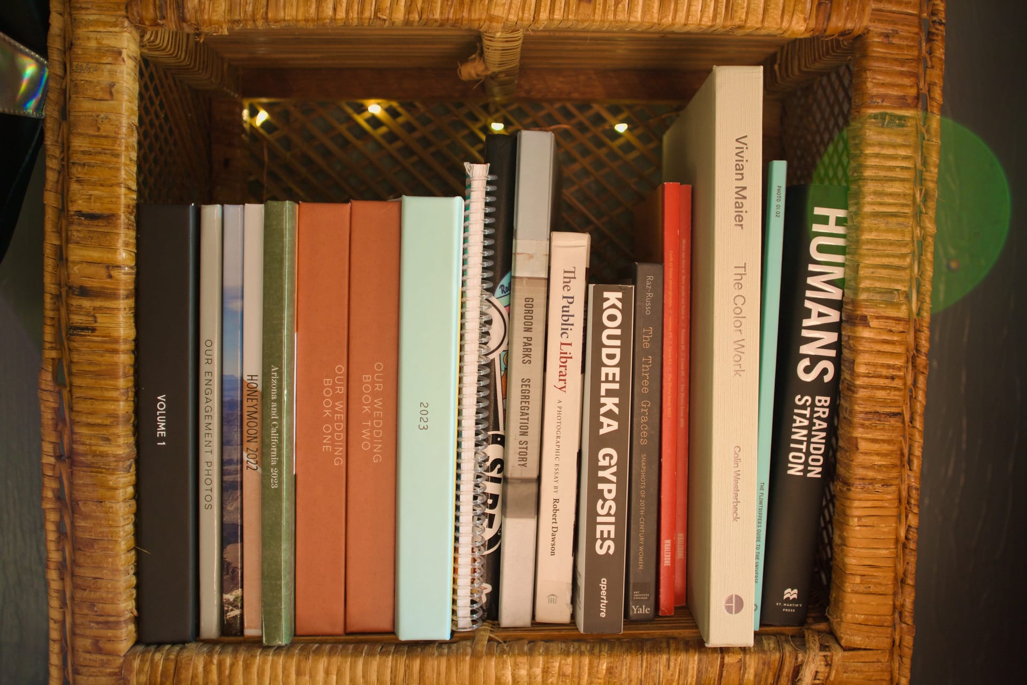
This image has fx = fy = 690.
In the real world, how wide is the gray book spine at <528, 368> in millimetres? Format: JSON

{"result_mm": 18}

Straight-line distance, the dark brown book at <167, 423> to the gray book spine at <528, 368> in millimetres? Format: JSON

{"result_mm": 195}

Compute the real length of the dark brown book at <167, 423>. Report lengths in millimetres. Format: JSON

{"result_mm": 232}

How long is the spiral-bound notebook, as best you can tell in millimetres? Format: JSON

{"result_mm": 252}

How far off is the dark brown book at <167, 423> from whoever took this picture in millimetres? Format: JSON

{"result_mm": 367}

I want to know how far the spiral-bound notebook is from the camera. Report lengths in millimetres. Format: JSON

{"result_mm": 375}

